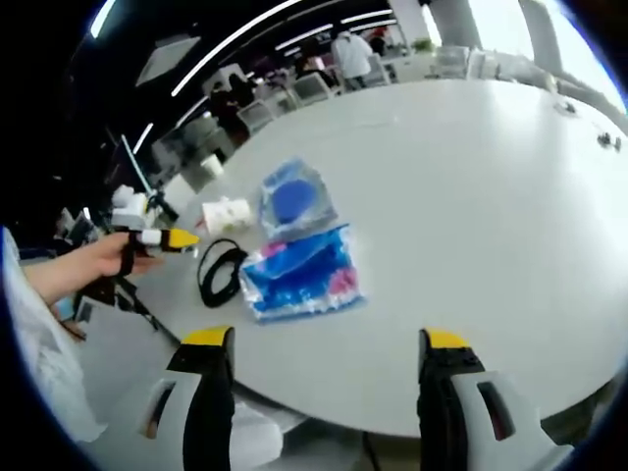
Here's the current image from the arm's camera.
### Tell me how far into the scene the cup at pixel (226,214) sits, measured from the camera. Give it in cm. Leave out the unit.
33

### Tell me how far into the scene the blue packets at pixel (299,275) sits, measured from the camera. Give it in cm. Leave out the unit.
23

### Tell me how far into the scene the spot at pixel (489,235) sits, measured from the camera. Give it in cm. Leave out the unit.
18

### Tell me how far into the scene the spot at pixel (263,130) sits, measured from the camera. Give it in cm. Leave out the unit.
101

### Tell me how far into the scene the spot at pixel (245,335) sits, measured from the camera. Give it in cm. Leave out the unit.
22

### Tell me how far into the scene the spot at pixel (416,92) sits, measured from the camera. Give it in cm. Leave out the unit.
58

